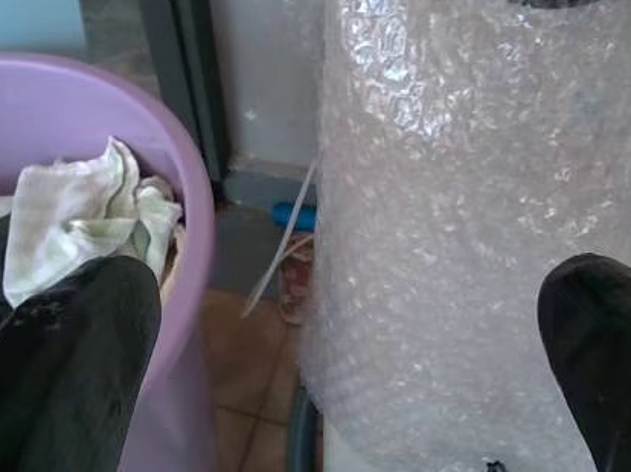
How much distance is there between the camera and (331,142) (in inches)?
9.05

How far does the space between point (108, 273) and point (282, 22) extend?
0.800 metres

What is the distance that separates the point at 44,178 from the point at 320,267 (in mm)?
225

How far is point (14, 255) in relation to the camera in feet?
1.136

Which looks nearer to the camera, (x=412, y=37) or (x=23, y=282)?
(x=412, y=37)

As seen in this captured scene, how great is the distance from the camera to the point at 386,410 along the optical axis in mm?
296

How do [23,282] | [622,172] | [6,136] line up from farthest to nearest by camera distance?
1. [6,136]
2. [23,282]
3. [622,172]

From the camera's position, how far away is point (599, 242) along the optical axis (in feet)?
0.609

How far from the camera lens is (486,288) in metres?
0.219

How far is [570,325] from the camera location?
0.091 metres

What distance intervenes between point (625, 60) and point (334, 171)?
10.9cm

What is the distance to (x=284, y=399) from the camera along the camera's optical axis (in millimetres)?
867

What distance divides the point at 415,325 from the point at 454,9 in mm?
127

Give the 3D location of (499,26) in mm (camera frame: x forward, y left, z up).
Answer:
(162, -47, 54)

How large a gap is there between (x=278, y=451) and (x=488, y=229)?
2.289 ft

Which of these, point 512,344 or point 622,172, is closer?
point 622,172

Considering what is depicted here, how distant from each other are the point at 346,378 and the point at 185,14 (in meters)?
0.649

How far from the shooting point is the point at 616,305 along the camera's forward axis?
0.266ft

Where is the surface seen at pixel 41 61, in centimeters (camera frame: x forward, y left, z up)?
(38.9, 17.1, 10.9)

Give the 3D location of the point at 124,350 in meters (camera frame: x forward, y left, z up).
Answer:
(0.086, 0.027, -0.016)

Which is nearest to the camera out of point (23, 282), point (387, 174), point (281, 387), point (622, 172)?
point (622, 172)

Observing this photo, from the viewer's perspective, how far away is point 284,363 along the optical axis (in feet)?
2.942

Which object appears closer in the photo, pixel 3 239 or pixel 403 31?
pixel 403 31
